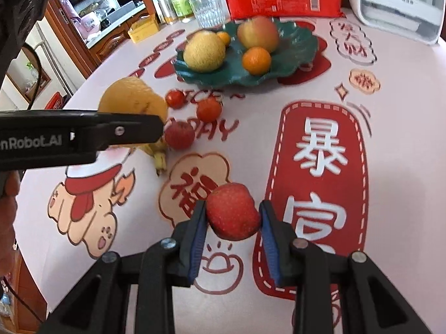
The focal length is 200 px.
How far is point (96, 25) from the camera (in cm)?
98.8
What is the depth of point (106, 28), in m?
1.074
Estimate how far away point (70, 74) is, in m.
1.037
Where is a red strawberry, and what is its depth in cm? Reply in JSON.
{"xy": [233, 211], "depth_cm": 10.3}
